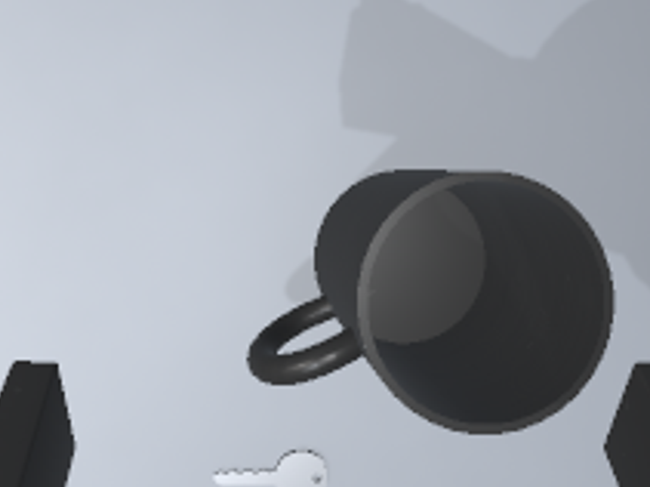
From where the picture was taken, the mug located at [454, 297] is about 355 millimetres away.
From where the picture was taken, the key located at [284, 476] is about 354 millimetres away.
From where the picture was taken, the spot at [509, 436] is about 368 millimetres away.
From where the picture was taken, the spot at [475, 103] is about 352 millimetres away.
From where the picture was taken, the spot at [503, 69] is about 352 millimetres away.
